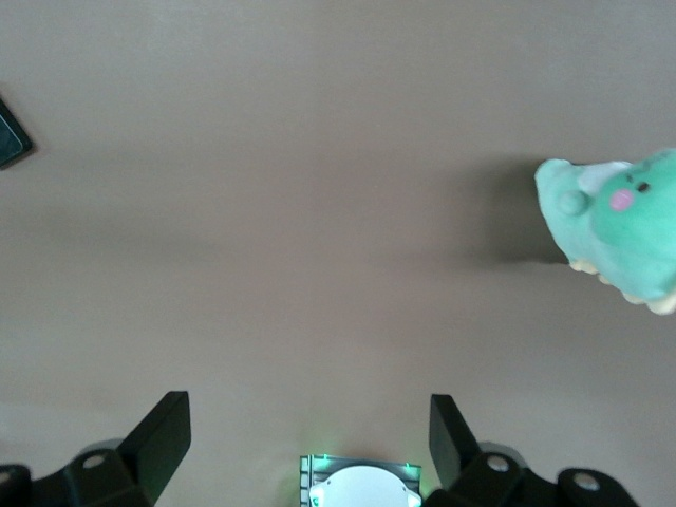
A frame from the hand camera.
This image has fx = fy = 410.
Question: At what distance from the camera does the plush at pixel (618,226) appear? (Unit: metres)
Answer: The camera is 0.320 m from the plush at pixel (618,226).

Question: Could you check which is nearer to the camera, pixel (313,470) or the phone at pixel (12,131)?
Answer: I'd say the phone at pixel (12,131).

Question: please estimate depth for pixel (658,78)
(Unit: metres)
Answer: The depth is 0.416 m.

